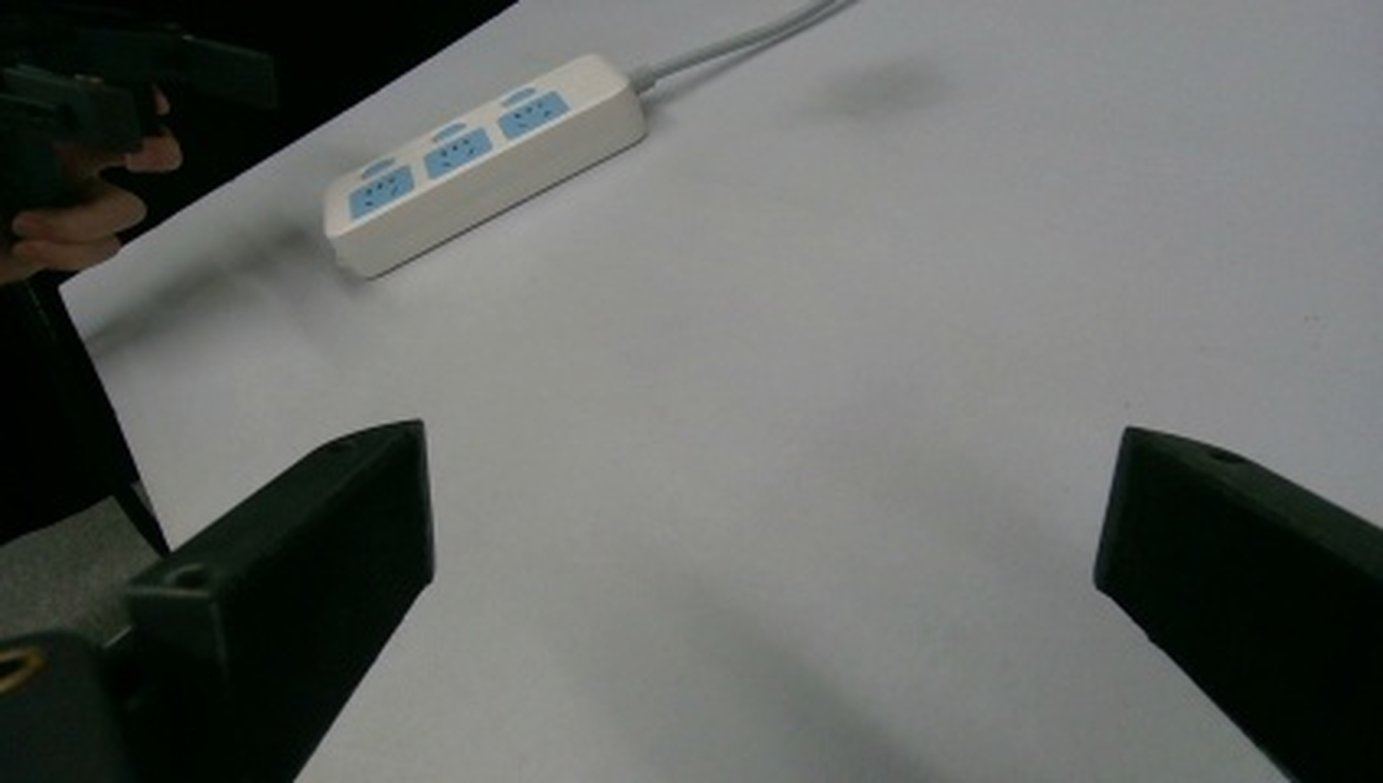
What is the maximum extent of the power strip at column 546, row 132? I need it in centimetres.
approximately 15.7 cm

